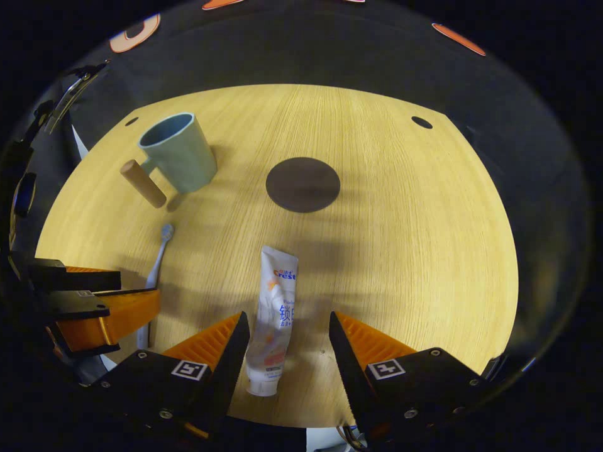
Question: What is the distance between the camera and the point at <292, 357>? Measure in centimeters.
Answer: Measured from the camera, the point at <292, 357> is 15.3 cm away.

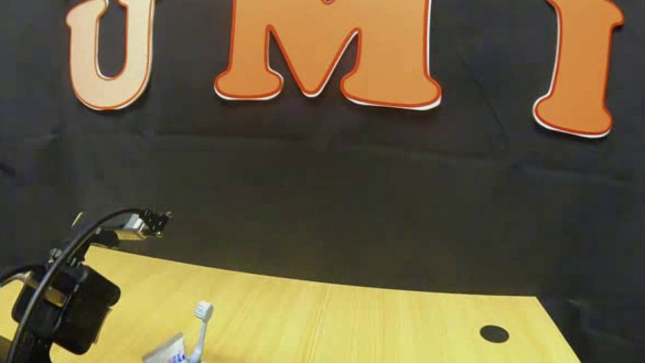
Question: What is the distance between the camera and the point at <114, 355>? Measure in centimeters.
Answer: Measured from the camera, the point at <114, 355> is 38.5 cm away.

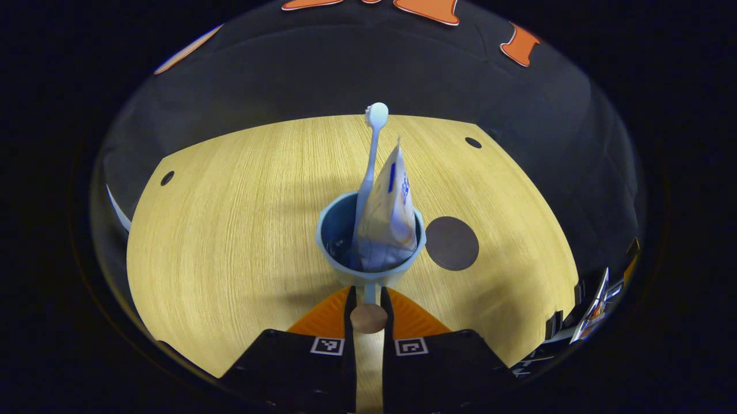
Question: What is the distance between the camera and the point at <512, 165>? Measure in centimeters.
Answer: Measured from the camera, the point at <512, 165> is 37.1 cm away.

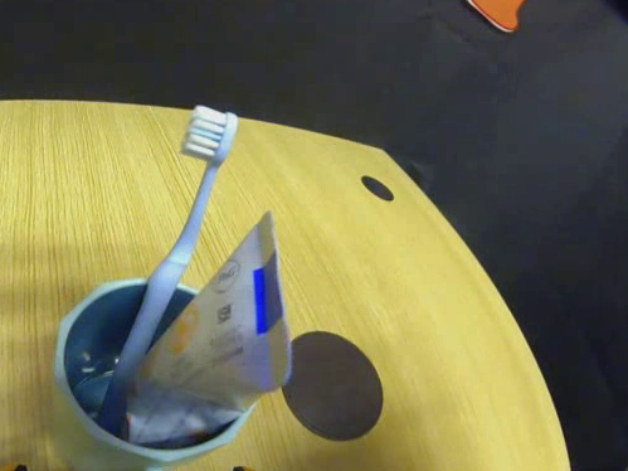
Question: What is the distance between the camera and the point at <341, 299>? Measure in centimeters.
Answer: Measured from the camera, the point at <341, 299> is 37.8 cm away.

